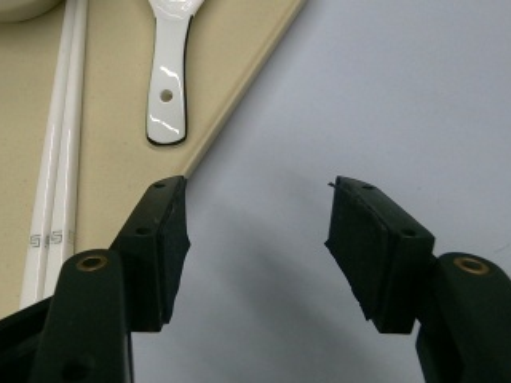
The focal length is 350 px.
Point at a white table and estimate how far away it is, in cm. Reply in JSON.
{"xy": [411, 96], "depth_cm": 19.4}
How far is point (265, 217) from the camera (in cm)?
17.5
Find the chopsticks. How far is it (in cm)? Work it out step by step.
Pixel: (63, 118)
Opposite edges: (44, 152), (79, 157)
Size in the image = √((79 - 44)² + (157 - 152)²) = 35 px
Actual size ≈ 2.0 cm
Depth = focal length × actual size / size in the image = 350 × 2.0 / 35 = 20.0 cm
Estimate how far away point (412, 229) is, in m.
0.076
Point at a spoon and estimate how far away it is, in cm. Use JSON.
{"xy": [166, 80], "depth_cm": 19.4}
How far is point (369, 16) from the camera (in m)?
0.213
